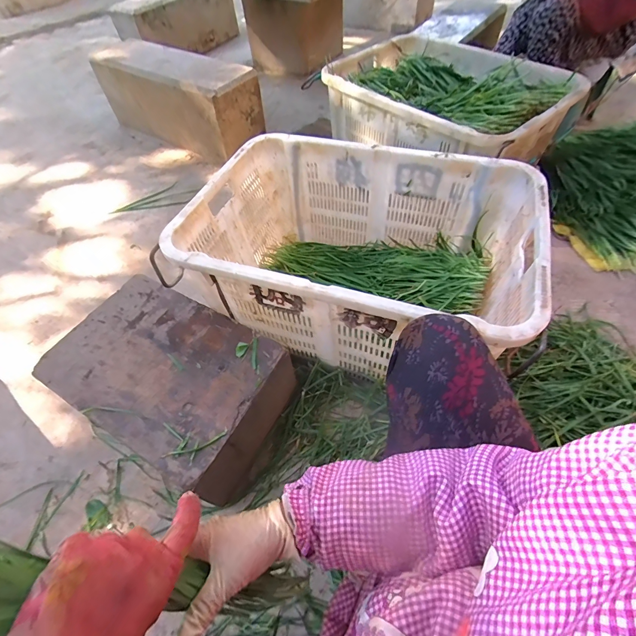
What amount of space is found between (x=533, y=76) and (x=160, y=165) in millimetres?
1278

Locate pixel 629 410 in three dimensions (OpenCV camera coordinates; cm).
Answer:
(61.6, 18.4, 66.5)

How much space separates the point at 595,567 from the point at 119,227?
1.353 meters

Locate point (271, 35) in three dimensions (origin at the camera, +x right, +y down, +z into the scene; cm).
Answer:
(-21.5, -129.1, 153.9)

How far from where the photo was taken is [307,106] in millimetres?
1522

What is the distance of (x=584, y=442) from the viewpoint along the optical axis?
25.8 cm

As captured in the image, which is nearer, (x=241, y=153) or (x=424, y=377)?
(x=424, y=377)

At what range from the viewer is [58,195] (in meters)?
1.257

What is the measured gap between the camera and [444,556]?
0.306 m

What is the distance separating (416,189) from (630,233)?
0.650 metres

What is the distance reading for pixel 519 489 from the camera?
287mm

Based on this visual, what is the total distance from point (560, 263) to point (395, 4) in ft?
5.685

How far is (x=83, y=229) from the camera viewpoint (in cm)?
114.2

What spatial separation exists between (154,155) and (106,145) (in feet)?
0.748

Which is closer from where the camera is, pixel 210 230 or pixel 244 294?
pixel 244 294

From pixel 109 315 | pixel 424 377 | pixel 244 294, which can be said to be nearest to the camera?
pixel 424 377

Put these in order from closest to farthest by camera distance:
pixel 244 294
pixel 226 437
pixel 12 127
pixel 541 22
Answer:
pixel 226 437 < pixel 244 294 < pixel 541 22 < pixel 12 127

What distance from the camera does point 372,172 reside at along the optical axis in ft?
2.615

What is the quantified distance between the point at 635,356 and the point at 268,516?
0.879 m

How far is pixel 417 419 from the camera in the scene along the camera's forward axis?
40.8 centimetres

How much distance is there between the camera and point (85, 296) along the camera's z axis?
99.7cm

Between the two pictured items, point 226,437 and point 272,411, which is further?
point 272,411

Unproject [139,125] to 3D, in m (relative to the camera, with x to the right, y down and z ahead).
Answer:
(-0.768, -0.826, 1.444)
